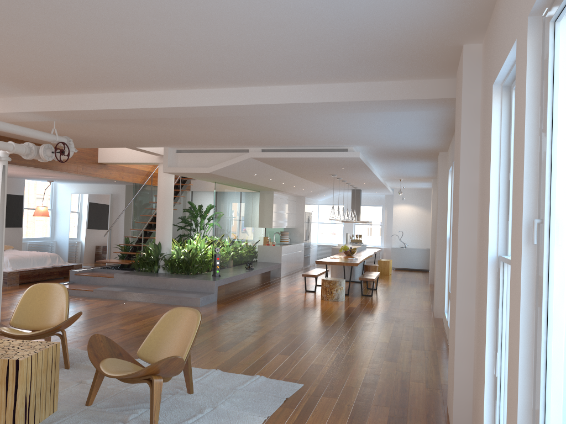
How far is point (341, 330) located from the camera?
681cm

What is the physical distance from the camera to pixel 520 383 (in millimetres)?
1892

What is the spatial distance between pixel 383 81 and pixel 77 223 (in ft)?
38.7

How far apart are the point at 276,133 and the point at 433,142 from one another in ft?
7.46

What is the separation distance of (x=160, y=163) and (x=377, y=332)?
18.3 feet

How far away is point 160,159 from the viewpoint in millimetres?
9836

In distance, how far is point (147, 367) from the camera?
11.0ft

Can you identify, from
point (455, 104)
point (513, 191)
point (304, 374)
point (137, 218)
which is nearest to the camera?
point (513, 191)

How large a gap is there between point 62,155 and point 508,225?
5.29 m

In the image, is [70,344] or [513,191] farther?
[70,344]

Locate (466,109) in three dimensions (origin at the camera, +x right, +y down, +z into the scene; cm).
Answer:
(130, -73, 347)

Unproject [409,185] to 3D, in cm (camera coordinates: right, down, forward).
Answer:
(384, -81, 1490)

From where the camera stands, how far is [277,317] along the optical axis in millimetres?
7541

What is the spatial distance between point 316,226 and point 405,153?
9073 mm

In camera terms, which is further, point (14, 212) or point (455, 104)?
point (14, 212)

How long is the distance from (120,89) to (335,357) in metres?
3.68

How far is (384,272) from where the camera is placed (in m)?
14.3

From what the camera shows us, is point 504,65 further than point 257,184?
No

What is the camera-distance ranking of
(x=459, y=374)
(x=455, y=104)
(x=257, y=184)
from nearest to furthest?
(x=459, y=374) < (x=455, y=104) < (x=257, y=184)

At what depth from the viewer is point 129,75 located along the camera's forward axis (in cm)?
457

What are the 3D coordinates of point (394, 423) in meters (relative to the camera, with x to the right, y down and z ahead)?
(0.84, 1.59, 3.69)

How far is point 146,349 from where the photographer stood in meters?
4.03

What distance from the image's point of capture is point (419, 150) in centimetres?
796
